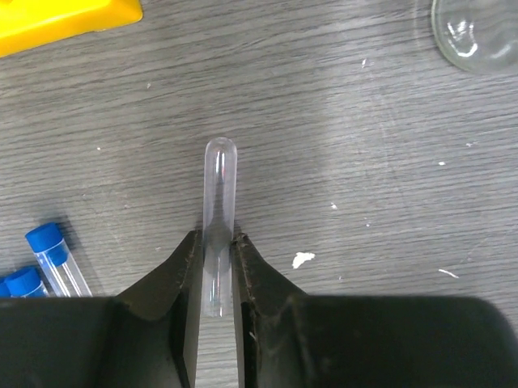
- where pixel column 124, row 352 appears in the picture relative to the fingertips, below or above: below
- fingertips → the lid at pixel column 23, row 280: 8.5 cm
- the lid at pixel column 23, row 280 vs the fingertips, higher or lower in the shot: lower
